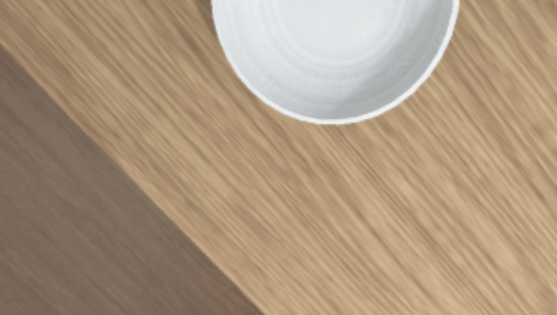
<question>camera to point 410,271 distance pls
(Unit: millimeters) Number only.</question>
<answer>436</answer>
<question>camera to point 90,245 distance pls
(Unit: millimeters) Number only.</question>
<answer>1729</answer>
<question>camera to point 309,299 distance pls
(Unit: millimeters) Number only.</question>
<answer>473</answer>
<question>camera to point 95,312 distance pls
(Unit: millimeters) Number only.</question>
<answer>1843</answer>
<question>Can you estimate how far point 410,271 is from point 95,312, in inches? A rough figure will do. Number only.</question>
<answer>66</answer>
